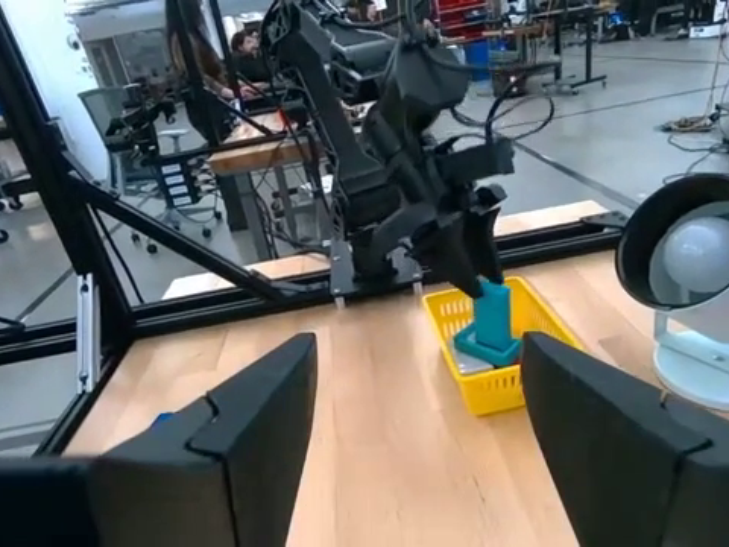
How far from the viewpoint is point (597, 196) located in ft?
9.707

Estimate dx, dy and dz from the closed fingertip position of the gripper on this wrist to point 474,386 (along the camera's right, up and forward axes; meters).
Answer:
(0.081, -0.079, 0.310)

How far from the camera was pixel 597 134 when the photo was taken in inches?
163.00

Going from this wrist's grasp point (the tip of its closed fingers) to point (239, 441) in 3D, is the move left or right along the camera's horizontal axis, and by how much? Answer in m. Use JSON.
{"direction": "left", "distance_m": 0.029}

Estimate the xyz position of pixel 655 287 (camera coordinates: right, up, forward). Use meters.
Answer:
(0.242, -0.012, 0.401)

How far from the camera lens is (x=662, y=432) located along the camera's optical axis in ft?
0.202

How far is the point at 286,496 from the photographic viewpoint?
0.084 meters

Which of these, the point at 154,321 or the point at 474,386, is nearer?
the point at 474,386

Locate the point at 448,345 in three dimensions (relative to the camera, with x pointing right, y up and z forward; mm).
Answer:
(89, -75, 515)

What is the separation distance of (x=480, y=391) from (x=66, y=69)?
4.774 meters

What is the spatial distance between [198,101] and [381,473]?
81.59 inches

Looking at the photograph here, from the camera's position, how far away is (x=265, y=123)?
2.169m

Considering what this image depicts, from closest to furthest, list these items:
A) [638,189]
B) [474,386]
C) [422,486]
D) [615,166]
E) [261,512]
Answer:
1. [261,512]
2. [422,486]
3. [474,386]
4. [638,189]
5. [615,166]

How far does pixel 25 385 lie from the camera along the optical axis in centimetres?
222.7

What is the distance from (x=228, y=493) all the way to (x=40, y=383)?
2.624 meters

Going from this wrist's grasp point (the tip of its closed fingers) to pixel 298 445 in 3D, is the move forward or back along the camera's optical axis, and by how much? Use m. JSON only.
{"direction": "back", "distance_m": 0.019}

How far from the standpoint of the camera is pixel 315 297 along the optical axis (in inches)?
26.83

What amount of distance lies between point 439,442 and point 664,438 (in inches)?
15.22

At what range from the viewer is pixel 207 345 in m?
0.641

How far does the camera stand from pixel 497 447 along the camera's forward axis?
408 millimetres

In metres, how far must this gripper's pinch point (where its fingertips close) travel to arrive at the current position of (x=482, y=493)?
0.313

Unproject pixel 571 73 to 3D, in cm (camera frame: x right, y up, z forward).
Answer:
(238.2, 229.4, 554.2)

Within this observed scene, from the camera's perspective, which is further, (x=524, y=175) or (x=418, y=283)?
(x=524, y=175)

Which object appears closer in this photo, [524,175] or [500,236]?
[500,236]

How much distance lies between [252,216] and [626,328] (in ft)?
5.427

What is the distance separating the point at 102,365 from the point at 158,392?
127 millimetres

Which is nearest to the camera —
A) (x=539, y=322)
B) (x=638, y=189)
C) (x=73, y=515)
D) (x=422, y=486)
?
(x=73, y=515)
